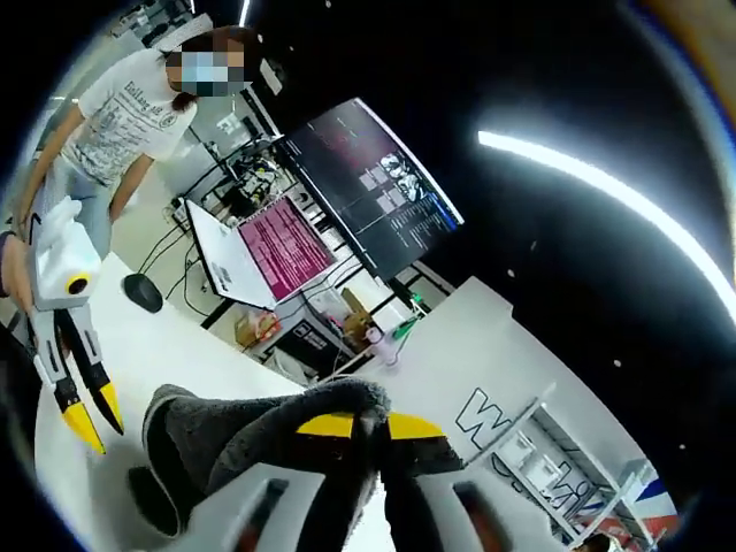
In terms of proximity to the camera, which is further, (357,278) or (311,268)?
(357,278)

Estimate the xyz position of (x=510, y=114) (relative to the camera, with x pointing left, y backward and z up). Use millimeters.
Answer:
(-1118, -1283, 1460)

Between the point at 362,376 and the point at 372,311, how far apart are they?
141.7 cm

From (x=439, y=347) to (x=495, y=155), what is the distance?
2.208 meters

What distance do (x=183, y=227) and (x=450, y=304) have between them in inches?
134.16

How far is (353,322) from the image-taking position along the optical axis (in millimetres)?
2799

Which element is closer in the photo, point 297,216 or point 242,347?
point 297,216

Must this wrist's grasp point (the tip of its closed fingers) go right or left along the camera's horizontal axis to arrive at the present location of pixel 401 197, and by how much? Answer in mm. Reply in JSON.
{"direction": "right", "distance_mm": 86}

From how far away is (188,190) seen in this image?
91.56 inches

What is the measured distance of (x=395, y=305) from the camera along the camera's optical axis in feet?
12.937

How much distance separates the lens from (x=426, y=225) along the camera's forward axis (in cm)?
70.9

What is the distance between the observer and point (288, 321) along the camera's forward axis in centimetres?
214.4

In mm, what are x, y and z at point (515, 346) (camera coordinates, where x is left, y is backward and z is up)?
(-1717, -2458, -591)

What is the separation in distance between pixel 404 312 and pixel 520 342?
1.855 metres

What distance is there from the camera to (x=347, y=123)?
65.7 centimetres

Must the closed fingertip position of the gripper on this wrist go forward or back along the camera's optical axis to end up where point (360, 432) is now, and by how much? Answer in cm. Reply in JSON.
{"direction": "back", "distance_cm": 4.2}

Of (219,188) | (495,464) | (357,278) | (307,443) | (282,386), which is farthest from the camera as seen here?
(357,278)

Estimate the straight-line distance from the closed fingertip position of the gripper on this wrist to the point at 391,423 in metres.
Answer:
0.040

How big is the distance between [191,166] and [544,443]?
5.327 metres

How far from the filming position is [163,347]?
31.2 cm

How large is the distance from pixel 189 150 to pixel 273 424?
371.4 cm

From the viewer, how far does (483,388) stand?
236.0 centimetres

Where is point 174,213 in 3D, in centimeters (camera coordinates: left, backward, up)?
(223.5, -197.8, 95.3)

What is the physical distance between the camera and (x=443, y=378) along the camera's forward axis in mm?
2568

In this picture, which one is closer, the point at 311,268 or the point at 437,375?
the point at 311,268

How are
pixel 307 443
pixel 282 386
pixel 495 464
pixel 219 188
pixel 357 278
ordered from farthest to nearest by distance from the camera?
pixel 357 278, pixel 219 188, pixel 495 464, pixel 282 386, pixel 307 443

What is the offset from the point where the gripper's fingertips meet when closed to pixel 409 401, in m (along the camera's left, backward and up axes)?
(-0.440, -2.427, -1.141)
